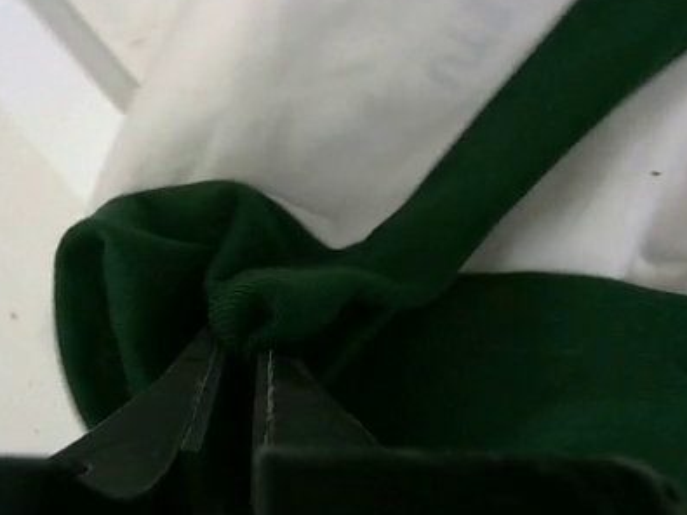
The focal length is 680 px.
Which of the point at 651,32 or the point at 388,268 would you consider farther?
the point at 388,268

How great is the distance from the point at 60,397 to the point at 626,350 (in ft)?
0.656

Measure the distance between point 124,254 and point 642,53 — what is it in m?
0.112

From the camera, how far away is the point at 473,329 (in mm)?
178

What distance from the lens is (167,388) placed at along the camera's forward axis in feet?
0.333

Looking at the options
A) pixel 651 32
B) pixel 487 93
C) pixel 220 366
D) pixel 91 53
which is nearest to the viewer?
pixel 220 366

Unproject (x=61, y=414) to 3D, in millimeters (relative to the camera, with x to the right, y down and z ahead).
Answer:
(-112, 63, 259)

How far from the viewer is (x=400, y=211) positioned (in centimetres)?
17.1

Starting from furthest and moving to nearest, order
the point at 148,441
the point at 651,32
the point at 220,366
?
the point at 651,32
the point at 220,366
the point at 148,441

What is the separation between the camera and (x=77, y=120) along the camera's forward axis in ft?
0.596

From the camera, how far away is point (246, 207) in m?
0.161

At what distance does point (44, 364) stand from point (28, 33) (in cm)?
13.0

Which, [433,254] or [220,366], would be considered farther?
[433,254]

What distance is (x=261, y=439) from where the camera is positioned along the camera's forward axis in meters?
0.084

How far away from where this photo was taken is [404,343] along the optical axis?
0.582ft

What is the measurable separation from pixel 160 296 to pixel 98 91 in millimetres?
73

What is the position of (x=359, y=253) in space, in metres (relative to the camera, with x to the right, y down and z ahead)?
(0.003, -0.001, 0.170)

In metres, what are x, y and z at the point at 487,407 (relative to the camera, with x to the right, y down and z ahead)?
(0.036, 0.039, 0.179)

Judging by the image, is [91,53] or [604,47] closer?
[604,47]

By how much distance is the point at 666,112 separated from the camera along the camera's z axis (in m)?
0.154

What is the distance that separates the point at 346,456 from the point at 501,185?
0.132 metres

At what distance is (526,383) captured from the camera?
177 mm
